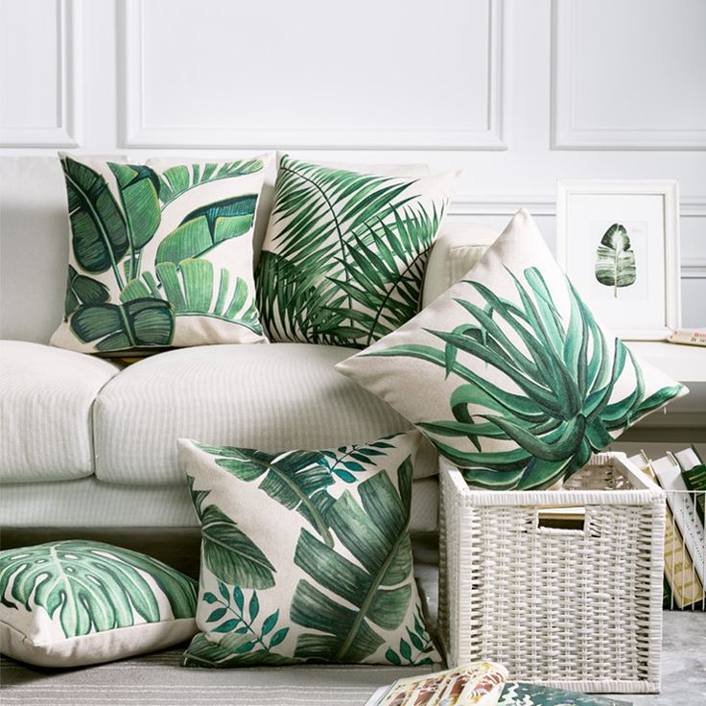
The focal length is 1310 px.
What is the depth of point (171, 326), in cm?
285.5
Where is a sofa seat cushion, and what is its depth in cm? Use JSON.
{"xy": [234, 407], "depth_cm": 245.1}
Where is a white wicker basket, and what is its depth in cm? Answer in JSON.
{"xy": [556, 579], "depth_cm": 220.8}
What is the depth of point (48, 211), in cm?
309.8
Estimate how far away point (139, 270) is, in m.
2.88
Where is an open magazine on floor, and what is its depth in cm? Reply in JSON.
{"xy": [477, 691], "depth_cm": 197.8}
